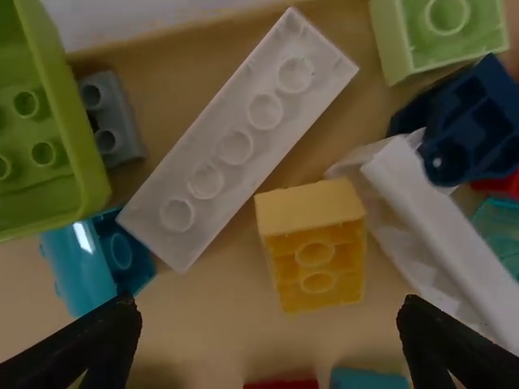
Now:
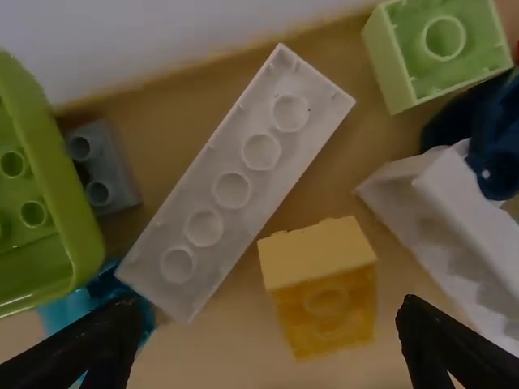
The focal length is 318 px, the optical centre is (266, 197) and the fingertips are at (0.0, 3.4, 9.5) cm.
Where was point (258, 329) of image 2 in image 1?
[249, 284]
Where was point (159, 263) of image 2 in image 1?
[159, 213]
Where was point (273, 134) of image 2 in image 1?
[277, 95]
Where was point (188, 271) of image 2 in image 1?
[187, 222]
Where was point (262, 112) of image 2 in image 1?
[268, 73]
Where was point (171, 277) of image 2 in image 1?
[170, 226]
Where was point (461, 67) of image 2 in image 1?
[460, 43]
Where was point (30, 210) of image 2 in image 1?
[39, 151]
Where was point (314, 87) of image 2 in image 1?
[319, 53]
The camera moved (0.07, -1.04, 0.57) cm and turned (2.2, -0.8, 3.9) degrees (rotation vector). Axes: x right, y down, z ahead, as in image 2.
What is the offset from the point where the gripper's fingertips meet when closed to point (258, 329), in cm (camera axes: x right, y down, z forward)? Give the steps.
Same point in image 1: (249, 284)
Lens distortion: small
With the camera's turn undone = (249, 284) rotated by (-2.2, 0.8, -3.9) degrees = (260, 298)
Disparity in y = 298 − 329 = -31 px
Pixels from centre = 298 − 197 = 101 px
Depth = (focal length × move down − pixels from centre × move ahead) ÷ disparity = (318 × (-1.04) − 101 × 0.57) ÷ (-31) = (-330.72 − 57.57) ÷ (-31) = -388.29 ÷ (-31) = 12.5 cm
Right of the camera = (x − centre x) × depth ÷ focal length = (258 − 266) × 12.5 ÷ 318 = -0.3 cm
Down from the camera = (y − centre y) × depth ÷ focal length = (329 − 197) × 12.5 ÷ 318 = 5.2 cm
Offset = (right, down, depth) − fingertips = (-0.3, 5.2, 12.5) − (0.0, 3.4, 9.5) = (-0.3, 1.8, 3.0) cm
Is that point where the fingertips would close? no
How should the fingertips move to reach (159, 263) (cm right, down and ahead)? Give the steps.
Same point in image 1: (159, 213)
Lens distortion: small
With the camera's turn undone = (159, 213) rotated by (-2.2, 0.8, -3.9) degrees = (165, 232)
Disparity in y = 232 − 263 = -31 px
Pixels from centre = 232 − 197 = 35 px
Depth = (focal length × move down − pixels from centre × move ahead) ÷ disparity = (318 × (-1.04) − 35 × 0.57) ÷ (-31) = (-330.72 − 19.95) ÷ (-31) = -350.67 ÷ (-31) = 11.3 cm
Right of the camera = (x − centre x) × depth ÷ focal length = (159 − 266) × 11.3 ÷ 318 = -3.8 cm
Down from the camera = (y − centre y) × depth ÷ focal length = (263 − 197) × 11.3 ÷ 318 = 2.3 cm
Offset = (right, down, depth) − fingertips = (-3.8, 2.3, 11.3) − (0.0, 3.4, 9.5) = (-3.8, -1.1, 1.8) cm
Is that point where the fingertips would close? no
